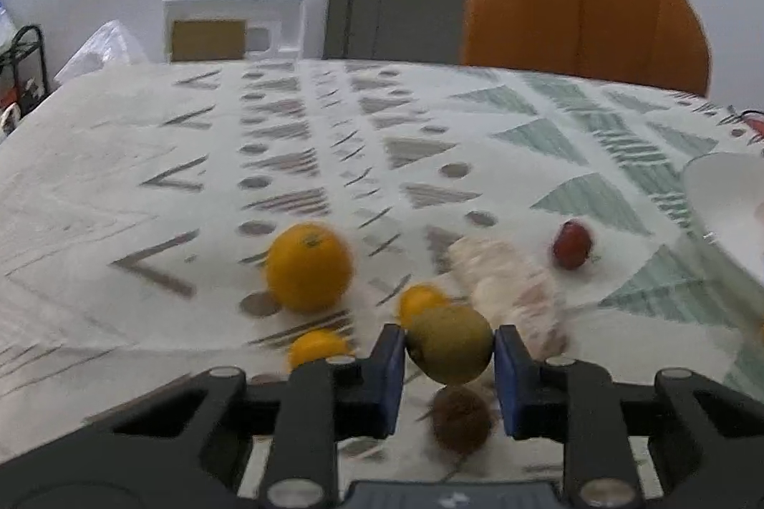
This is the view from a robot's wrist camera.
Q: Check which of the small red fruit at (571,248) and the white plate is farther from the camera.
A: white plate
Q: Grasp planning: width of the larger orange at (308,268) in centimetres?
A: 3.8
Q: what is distance of the yellow-green round fruit at (448,339) to the camera
[centimetres]
A: 13.6
